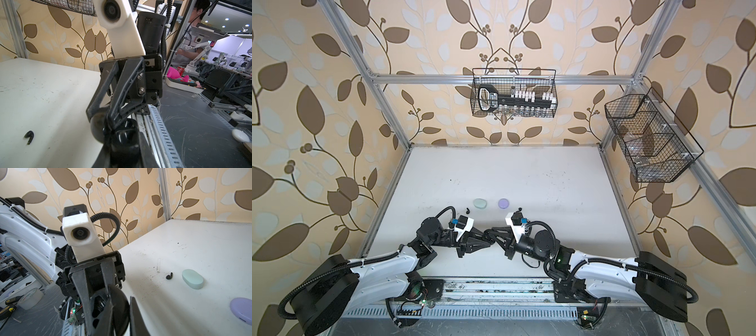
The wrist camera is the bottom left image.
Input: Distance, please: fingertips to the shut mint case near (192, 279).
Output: ~11.0 inches
